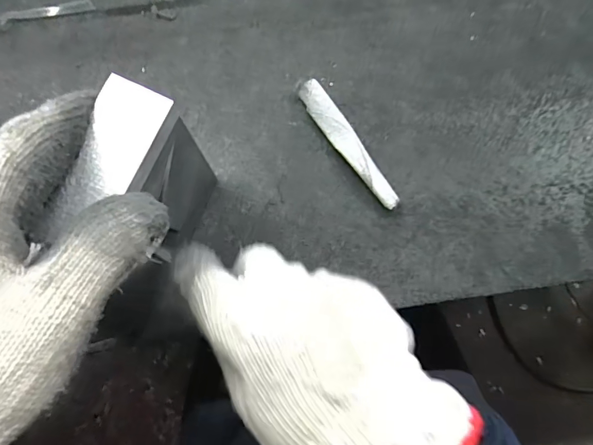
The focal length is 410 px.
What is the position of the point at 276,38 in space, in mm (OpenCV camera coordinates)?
(-17, -154, 346)

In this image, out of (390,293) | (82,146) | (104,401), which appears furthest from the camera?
(104,401)

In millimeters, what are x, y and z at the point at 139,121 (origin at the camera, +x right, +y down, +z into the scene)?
(-75, -48, 197)

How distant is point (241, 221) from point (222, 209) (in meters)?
0.02

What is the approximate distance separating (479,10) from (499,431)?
13.02 inches

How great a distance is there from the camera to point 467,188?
1.074 ft

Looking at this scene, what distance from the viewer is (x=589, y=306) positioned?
1082 mm

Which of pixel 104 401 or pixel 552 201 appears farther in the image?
pixel 104 401

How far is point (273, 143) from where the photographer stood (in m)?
0.33

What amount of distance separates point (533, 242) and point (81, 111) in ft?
1.05

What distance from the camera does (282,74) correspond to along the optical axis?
13.36 inches

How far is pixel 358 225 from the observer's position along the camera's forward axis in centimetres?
32.0

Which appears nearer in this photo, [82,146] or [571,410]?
[82,146]

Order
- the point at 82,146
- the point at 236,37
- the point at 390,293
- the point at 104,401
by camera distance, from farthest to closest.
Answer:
the point at 104,401 > the point at 236,37 > the point at 390,293 > the point at 82,146

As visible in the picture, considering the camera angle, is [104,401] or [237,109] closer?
[237,109]

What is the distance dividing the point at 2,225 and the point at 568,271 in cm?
36.2

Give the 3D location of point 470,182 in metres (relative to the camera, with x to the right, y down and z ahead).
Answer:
(0.139, -0.032, 0.329)

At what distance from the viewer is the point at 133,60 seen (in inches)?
13.36

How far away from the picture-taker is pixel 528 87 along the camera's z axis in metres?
0.34

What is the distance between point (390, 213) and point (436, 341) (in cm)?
23.5

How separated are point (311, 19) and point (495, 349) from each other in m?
0.99

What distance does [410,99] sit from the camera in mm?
337

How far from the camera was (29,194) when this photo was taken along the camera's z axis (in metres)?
0.16
